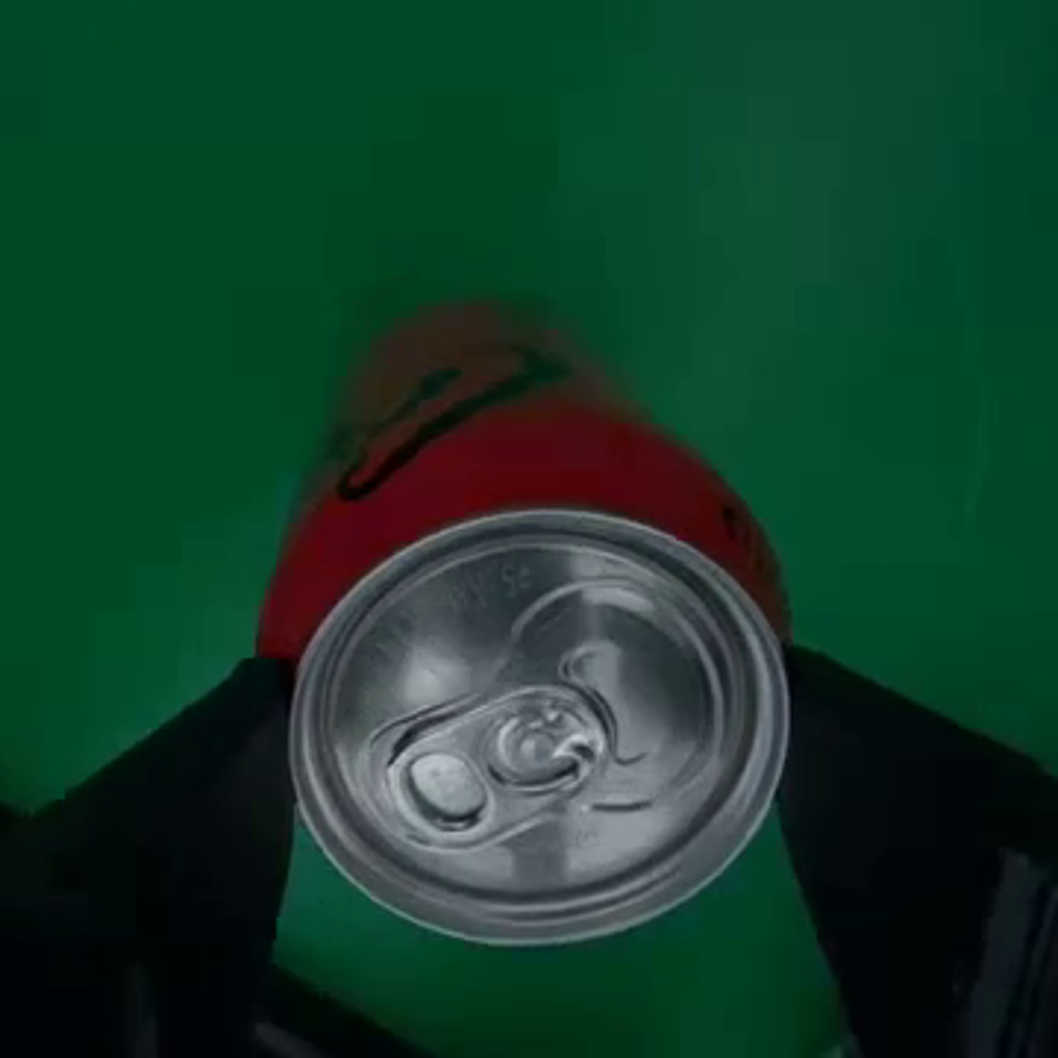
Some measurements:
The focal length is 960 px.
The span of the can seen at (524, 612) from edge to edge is 2 inches.
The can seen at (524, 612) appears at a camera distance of 4 inches.
